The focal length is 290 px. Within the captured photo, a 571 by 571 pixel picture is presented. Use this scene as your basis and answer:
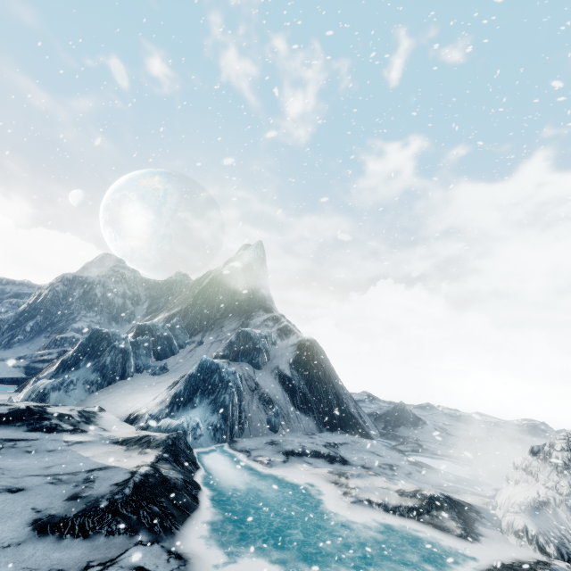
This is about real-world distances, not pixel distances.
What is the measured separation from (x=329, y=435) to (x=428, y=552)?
17.9 meters

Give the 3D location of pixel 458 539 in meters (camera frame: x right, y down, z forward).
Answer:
(6.96, 10.24, 11.52)

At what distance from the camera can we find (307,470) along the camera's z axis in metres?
17.5

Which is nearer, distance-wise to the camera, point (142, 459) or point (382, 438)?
point (142, 459)

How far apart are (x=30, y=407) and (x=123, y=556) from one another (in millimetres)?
15473

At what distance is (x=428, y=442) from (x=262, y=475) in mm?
26857

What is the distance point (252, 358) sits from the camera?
3362 cm

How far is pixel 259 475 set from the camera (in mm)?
16219

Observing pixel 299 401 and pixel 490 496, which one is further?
pixel 299 401

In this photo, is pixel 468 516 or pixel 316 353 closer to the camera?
pixel 468 516

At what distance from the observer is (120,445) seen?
15.6 meters

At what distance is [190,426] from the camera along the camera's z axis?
2062cm

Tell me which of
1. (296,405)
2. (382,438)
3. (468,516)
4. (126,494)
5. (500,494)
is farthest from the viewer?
(382,438)

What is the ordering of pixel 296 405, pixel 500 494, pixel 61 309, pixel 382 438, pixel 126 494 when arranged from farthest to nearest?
pixel 61 309
pixel 382 438
pixel 296 405
pixel 500 494
pixel 126 494

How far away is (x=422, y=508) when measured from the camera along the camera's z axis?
13.3m

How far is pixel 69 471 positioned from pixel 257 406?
17.3m

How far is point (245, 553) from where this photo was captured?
30.0 feet

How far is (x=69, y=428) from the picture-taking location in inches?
672

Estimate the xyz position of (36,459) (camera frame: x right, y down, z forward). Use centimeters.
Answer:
(-1143, 799, 1309)

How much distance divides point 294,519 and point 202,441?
1020cm

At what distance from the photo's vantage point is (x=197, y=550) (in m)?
8.78

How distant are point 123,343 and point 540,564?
117ft

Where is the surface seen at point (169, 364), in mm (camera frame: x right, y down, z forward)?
(-14541, 9861, 35656)
